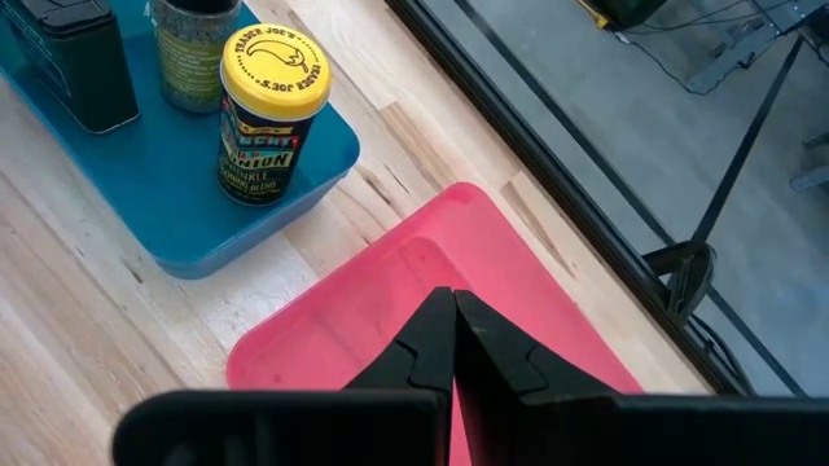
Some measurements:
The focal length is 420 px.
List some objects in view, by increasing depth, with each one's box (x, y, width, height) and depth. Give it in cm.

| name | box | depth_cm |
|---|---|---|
| yellow lid seasoning jar | [218, 25, 114, 180] | 18.9 |
| black spice tin | [0, 0, 139, 133] | 19.8 |
| blue plastic tray | [0, 0, 359, 278] | 26.1 |
| pink plastic tray | [227, 184, 414, 208] | 31.6 |

